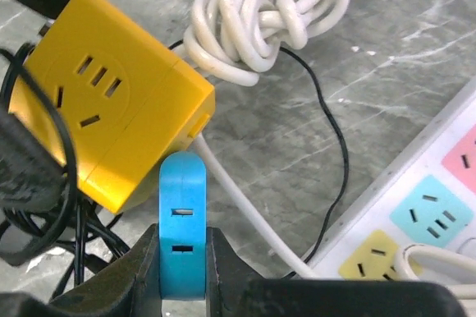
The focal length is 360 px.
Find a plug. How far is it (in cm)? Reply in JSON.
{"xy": [130, 95], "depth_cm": 12.3}
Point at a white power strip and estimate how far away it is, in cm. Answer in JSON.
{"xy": [452, 199], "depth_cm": 19.6}
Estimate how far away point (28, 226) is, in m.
0.128
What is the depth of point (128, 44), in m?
0.123
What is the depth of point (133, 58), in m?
0.123
